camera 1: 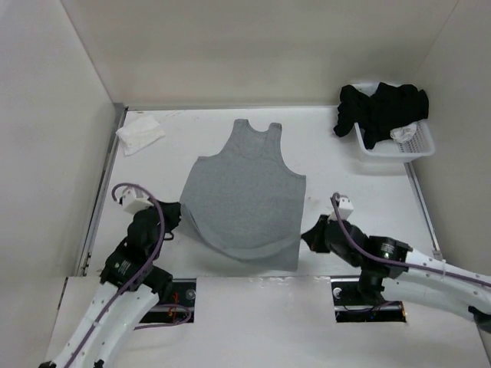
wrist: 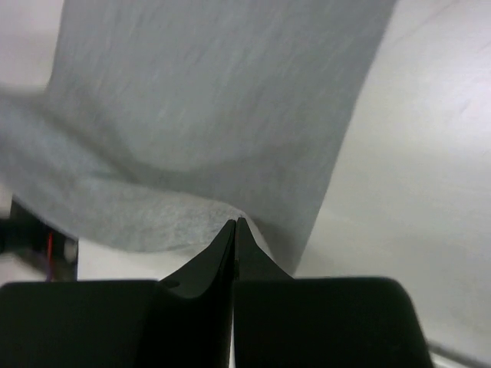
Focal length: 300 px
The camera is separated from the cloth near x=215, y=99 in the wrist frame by 29 cm.
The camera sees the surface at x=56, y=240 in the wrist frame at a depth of 43 cm.
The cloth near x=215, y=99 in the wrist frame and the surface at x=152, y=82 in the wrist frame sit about 9 cm from each other.
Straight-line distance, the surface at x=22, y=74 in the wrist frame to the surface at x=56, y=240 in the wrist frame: 27 cm.
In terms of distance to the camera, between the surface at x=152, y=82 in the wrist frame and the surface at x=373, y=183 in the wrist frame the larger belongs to the surface at x=152, y=82 in the wrist frame.
